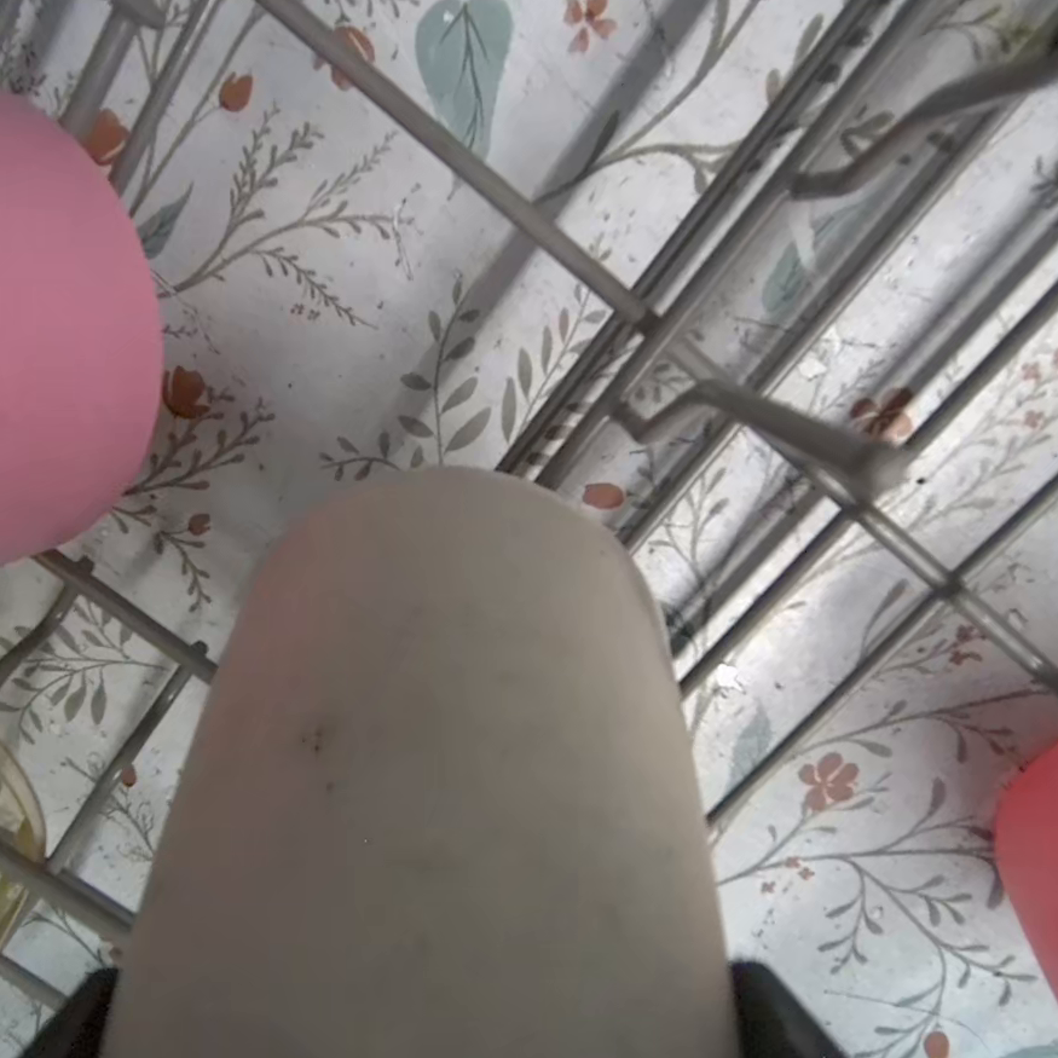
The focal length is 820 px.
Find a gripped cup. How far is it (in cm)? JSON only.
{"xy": [431, 827], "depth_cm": 7.6}
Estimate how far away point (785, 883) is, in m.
0.222
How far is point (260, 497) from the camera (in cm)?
20.0
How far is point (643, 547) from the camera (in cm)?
19.5
